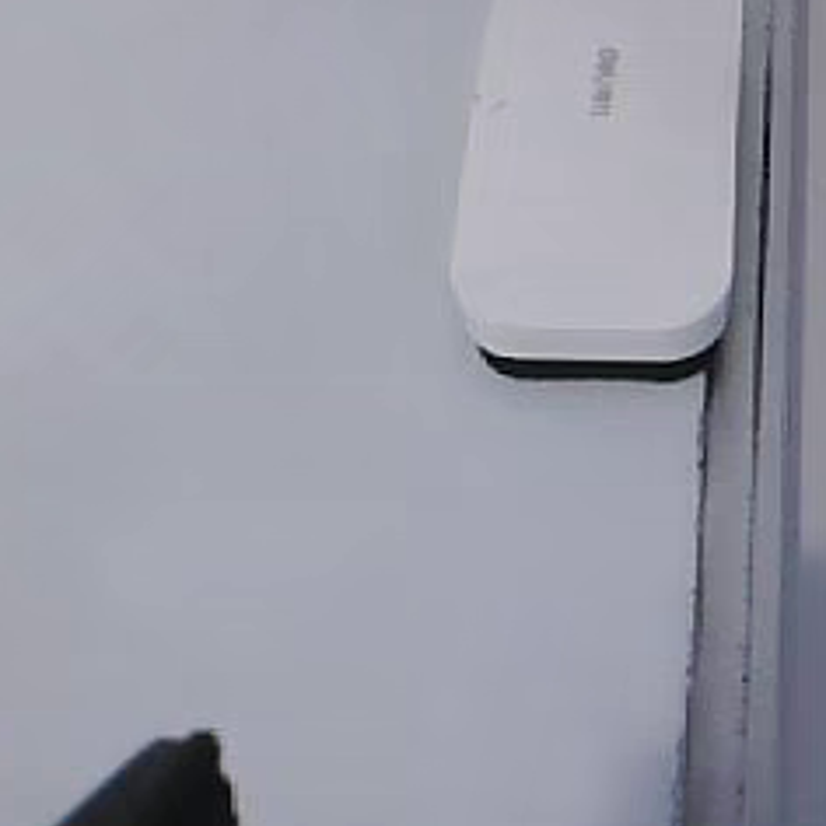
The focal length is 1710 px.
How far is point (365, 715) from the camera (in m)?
0.335
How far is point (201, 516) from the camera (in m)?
0.366
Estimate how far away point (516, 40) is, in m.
0.412
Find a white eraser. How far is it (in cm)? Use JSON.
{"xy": [603, 131], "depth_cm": 39.1}
